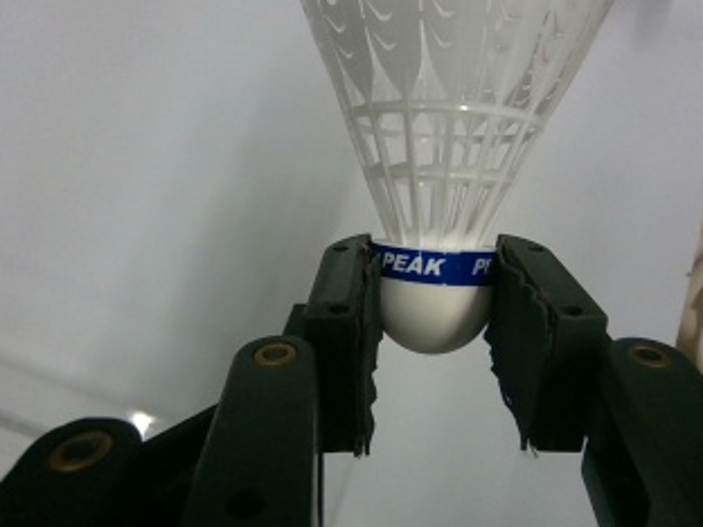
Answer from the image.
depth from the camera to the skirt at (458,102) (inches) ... 3.1
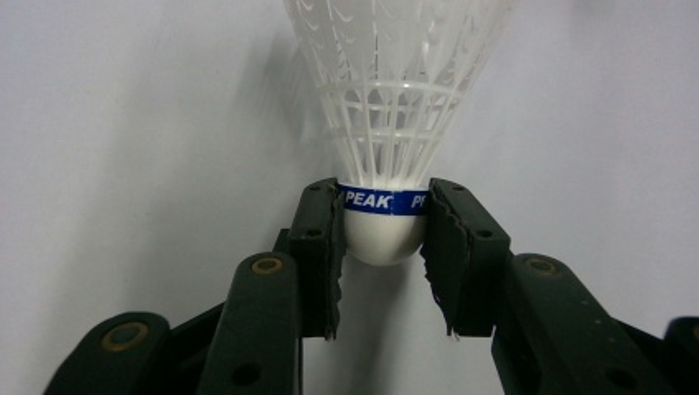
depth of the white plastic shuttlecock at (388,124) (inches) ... 3.3
